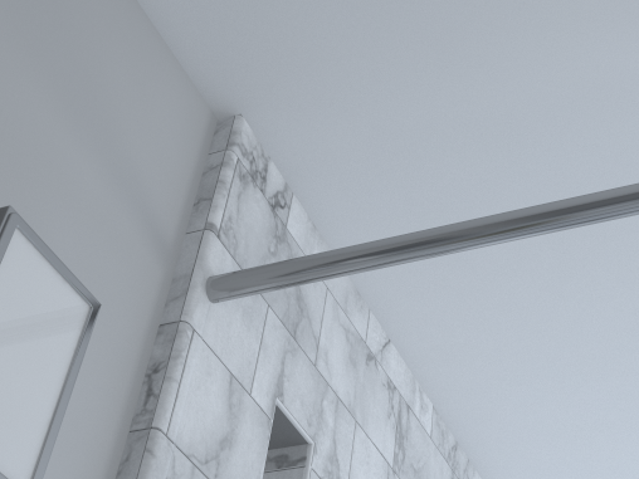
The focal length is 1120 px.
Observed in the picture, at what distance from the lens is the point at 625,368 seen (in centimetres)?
559

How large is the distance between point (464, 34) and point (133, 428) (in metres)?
0.70

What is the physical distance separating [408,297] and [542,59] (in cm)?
457

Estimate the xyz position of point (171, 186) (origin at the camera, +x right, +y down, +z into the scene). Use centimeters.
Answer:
(-20, -7, 157)

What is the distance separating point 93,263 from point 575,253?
470 cm

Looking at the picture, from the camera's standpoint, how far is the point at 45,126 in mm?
1341

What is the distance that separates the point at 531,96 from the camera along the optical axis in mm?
1622

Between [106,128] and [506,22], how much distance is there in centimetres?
56

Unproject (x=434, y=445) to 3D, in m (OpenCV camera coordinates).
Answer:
(0.60, 1.08, 5.81)

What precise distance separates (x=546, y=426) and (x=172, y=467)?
1.90 m

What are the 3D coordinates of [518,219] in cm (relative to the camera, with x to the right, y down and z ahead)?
(24, -2, 134)

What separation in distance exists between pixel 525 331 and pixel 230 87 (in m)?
4.37

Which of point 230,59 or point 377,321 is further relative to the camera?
point 377,321

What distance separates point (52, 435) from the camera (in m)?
1.10

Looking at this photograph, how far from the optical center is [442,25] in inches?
61.0

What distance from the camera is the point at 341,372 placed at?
5.86 metres

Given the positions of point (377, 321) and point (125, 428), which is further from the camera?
point (377, 321)

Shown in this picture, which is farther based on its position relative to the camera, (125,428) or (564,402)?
(564,402)

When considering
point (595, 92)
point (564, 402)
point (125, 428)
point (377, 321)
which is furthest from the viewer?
point (377, 321)

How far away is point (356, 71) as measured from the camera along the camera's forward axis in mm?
1630

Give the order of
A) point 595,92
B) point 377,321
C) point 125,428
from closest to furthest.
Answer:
point 125,428, point 595,92, point 377,321

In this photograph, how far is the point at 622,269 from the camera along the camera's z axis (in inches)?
223

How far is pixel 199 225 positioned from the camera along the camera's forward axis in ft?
5.18
